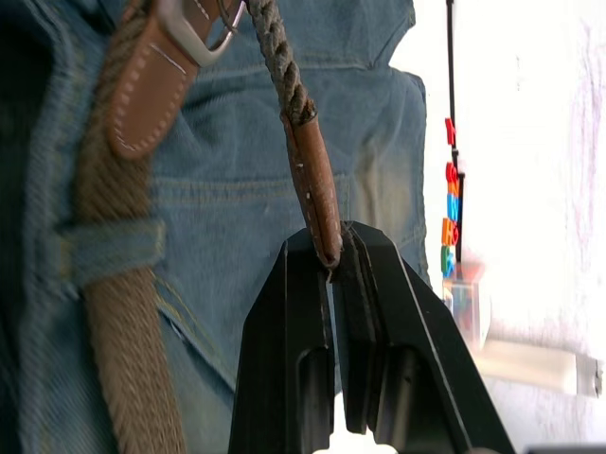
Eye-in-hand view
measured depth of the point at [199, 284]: 18.0 cm.
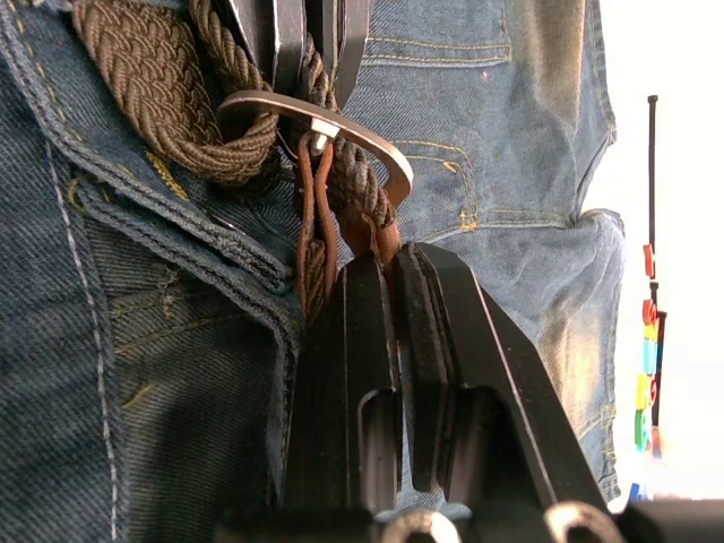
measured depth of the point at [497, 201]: 24.1 cm.
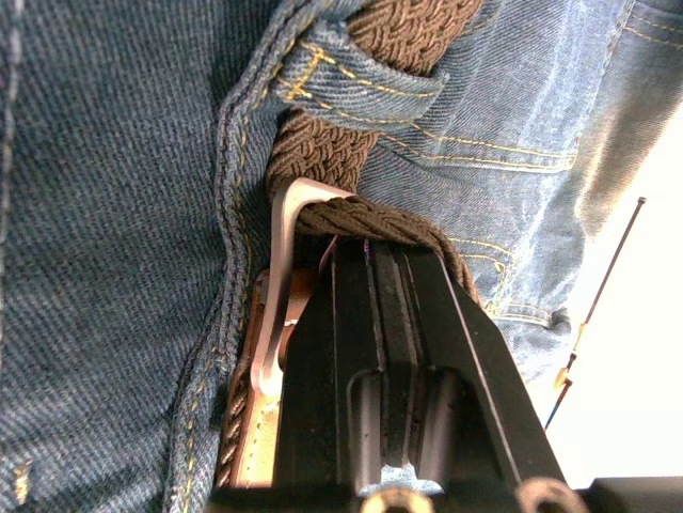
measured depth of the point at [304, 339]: 6.6 cm.
